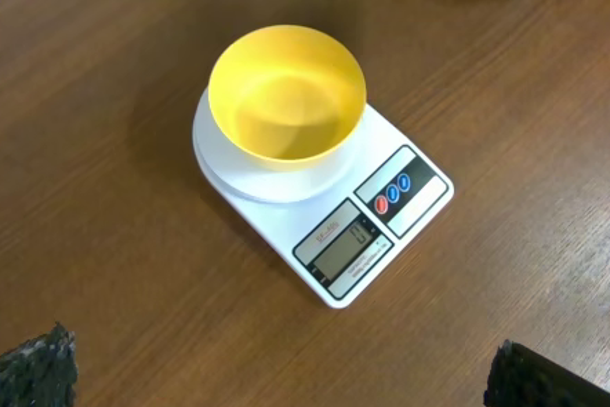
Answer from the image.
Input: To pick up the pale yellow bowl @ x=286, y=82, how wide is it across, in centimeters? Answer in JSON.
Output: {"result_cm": 11.5}
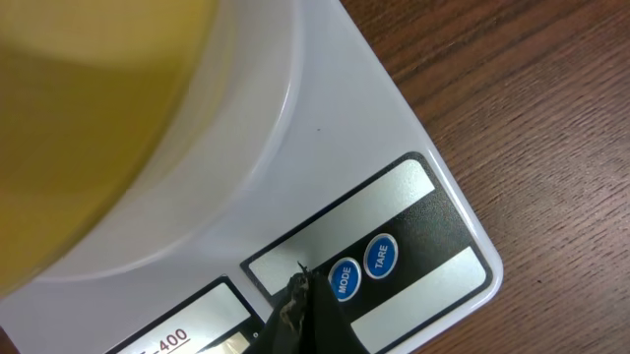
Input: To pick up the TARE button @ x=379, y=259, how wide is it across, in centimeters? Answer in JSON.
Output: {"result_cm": 1.1}
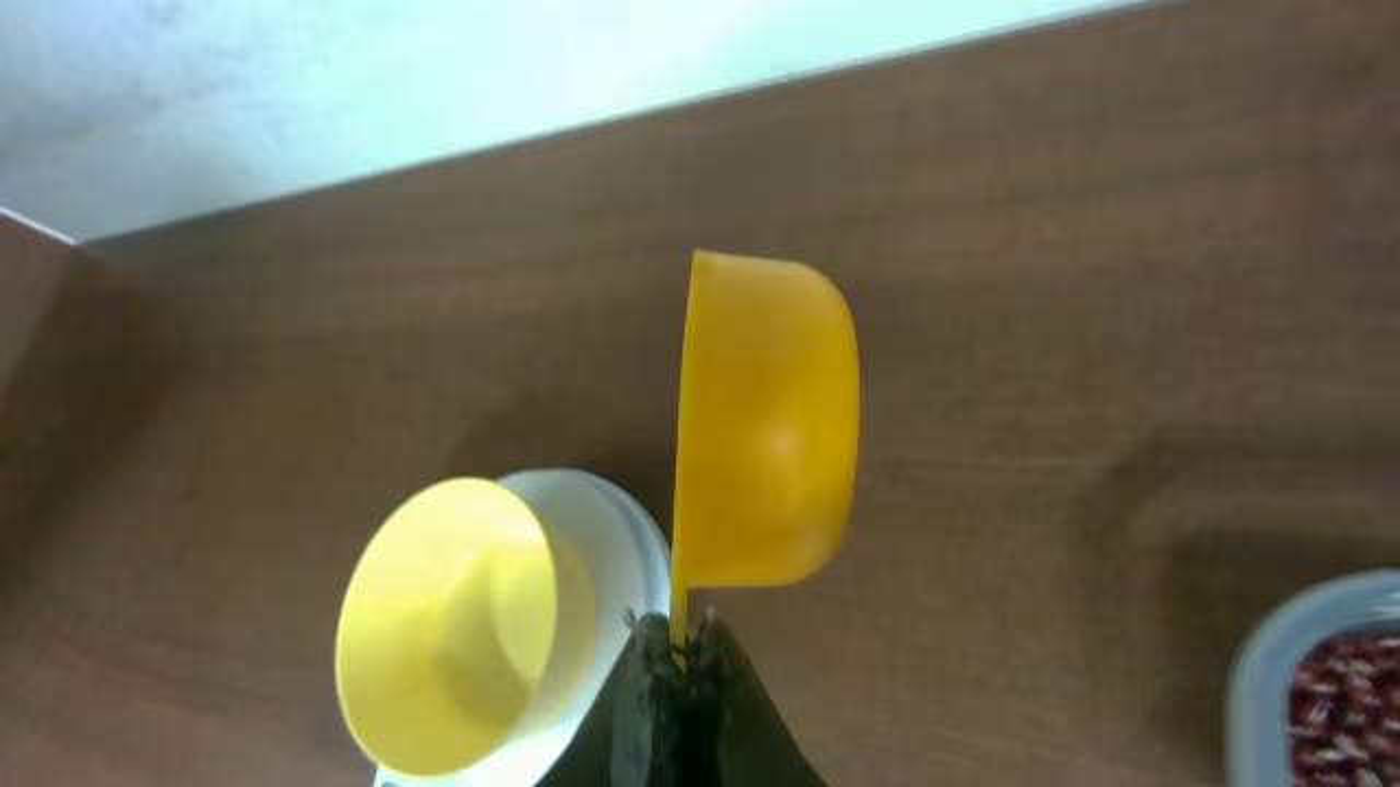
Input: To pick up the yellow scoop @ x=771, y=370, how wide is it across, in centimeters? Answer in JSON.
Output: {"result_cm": 2.7}
